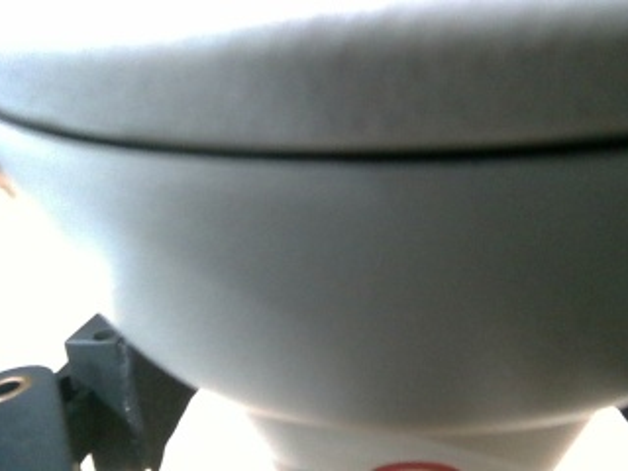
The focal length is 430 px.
**Question:** Say the depth of the spot at pixel x=26, y=413. A rough figure will do. Use a full sentence.
**Answer:** The estimated depth of the spot at pixel x=26, y=413 from the camera is 0.06 metres.

**Question:** Of the spot at pixel x=52, y=322 and the spot at pixel x=244, y=448, which lies nearer to the camera? Use a full sentence.
**Answer:** The nearer to the camera, of the spot at pixel x=52, y=322 and the spot at pixel x=244, y=448, is the spot at pixel x=244, y=448.

**Question:** The spot at pixel x=81, y=305 is how far from the camera? A rough figure will do. Use a full sentence.
**Answer:** The photo places the spot at pixel x=81, y=305 at a depth of 0.21 metres.

**Question:** please estimate depth for the spot at pixel x=77, y=291
A rough figure will do. Use a full sentence.
**Answer:** Seen from the camera, the spot at pixel x=77, y=291 lies at a depth of 0.22 metres.

**Question:** between the spot at pixel x=4, y=271 and the spot at pixel x=28, y=220 which is further from camera
Use a full sentence.
**Answer:** Out of the spot at pixel x=4, y=271 and the spot at pixel x=28, y=220, the one further from the camera is the spot at pixel x=28, y=220.

**Question:** how far away is the spot at pixel x=26, y=413 from the spot at pixel x=28, y=220
A rough figure will do. Use a full sentence.
**Answer:** A string stretched from the spot at pixel x=28, y=220 to the spot at pixel x=26, y=413 would measure 0.25 metres.

